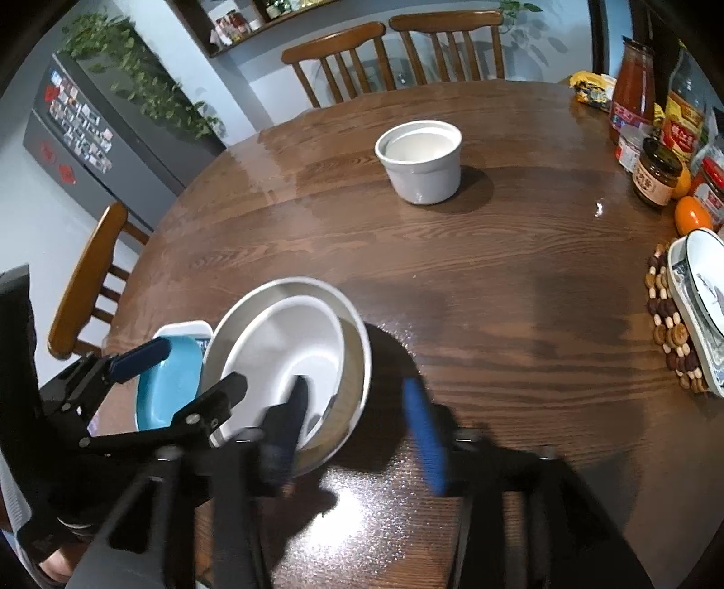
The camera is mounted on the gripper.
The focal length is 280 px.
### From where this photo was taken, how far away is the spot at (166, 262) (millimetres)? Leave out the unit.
425

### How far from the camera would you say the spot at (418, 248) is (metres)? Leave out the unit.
0.249

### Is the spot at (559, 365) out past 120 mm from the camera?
yes

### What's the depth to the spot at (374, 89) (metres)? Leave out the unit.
0.971

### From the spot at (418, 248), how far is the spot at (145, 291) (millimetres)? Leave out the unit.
487

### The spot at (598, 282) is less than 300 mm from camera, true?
yes

